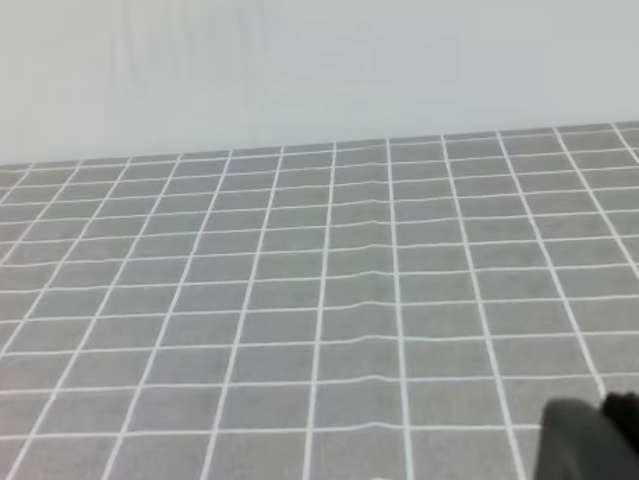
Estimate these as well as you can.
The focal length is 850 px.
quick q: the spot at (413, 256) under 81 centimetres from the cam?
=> yes
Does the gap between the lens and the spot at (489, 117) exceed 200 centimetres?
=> no
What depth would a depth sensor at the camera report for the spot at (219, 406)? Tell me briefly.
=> 42.7 centimetres from the camera.
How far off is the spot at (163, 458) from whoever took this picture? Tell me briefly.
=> 39.3 centimetres from the camera.
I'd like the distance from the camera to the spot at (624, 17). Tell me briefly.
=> Approximately 72.5 centimetres.
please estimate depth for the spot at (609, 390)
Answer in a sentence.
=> That's 42.4 centimetres.
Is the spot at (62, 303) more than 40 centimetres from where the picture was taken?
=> yes
